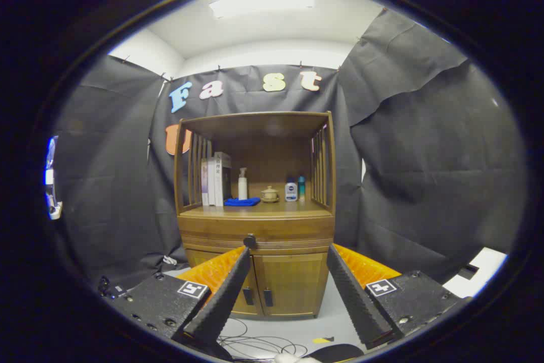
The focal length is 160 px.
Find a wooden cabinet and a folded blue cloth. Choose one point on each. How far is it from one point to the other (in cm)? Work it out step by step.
Wooden cabinet: at (256, 222), depth: about 49.3 cm
Folded blue cloth: at (242, 202), depth: about 70.6 cm
Gap across the image: about 11.6 cm
Depth gap = 70.6 - 49.3 = 21.3 cm
Total distance = sqrt(gap across the image^2 + depth gap^2) = sqrt(11.6^2 + 21.3^2) = 24.3 cm
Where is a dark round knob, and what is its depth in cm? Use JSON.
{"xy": [250, 241], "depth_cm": 46.5}
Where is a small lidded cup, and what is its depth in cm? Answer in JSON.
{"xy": [269, 194], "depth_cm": 78.1}
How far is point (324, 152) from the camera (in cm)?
60.7
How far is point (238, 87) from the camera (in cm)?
115.5
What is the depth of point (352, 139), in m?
1.193
